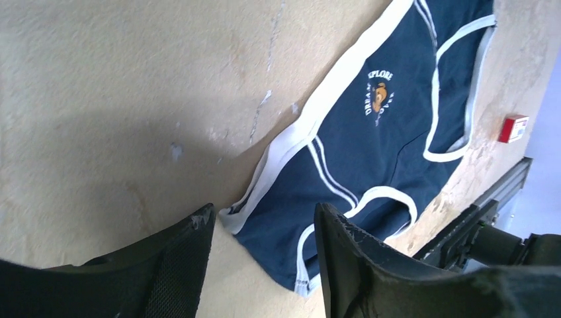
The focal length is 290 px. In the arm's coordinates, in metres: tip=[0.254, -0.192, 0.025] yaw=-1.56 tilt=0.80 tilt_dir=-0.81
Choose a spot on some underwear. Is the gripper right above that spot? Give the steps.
Underwear: at (368, 152)
Going straight down, the gripper lands at: (253, 198)
Error right in the image ≈ 0.098 m
Error up in the image ≈ 0.011 m
Image right, in the arm's axes = (cos(yaw), sin(yaw)) = (cos(-1.56), sin(-1.56)) = (0.011, -1.000)
Image up, in the arm's axes = (-sin(yaw), cos(yaw)) = (1.000, 0.011)
Move = error right × image right + error up × image up = 0.098 × (0.011, -1.000) + 0.011 × (1.000, 0.011) = (0.012, -0.098) m
New position = tip + move = (0.254, -0.192) + (0.012, -0.098) = (0.266, -0.290) m
Distance to move = √(0.012² + (-0.098)²) = 0.099 m
Lined up (within 0.02 m)? 0.099 ≥ 0.02, so no
